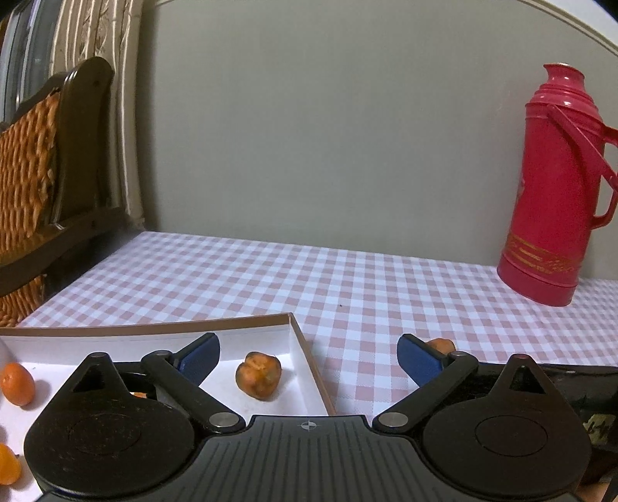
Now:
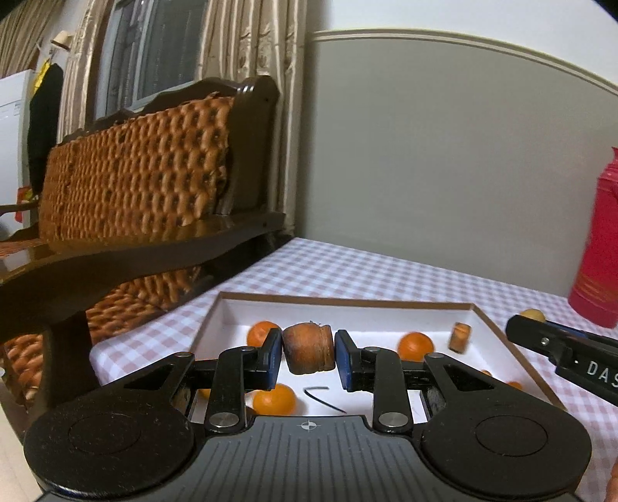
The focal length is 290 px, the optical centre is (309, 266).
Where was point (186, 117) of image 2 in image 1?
[29, 123]
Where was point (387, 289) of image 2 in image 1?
[208, 289]
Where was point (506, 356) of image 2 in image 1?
hidden
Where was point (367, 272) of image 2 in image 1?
[197, 266]
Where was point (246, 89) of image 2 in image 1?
[71, 76]
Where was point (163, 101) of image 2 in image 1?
[22, 110]
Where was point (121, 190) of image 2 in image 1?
out of view
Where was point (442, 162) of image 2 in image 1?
[297, 109]
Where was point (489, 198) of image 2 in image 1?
[367, 146]
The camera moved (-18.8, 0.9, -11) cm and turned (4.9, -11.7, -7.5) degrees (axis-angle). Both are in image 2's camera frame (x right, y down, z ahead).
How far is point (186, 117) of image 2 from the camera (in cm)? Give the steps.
In image 1: (29, 123)
Lens distortion: too large to triangulate
Depth by eye ≈ 58.8 cm
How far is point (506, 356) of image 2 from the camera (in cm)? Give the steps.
In image 1: hidden, so can't triangulate
Depth by eye ≈ 25.1 cm
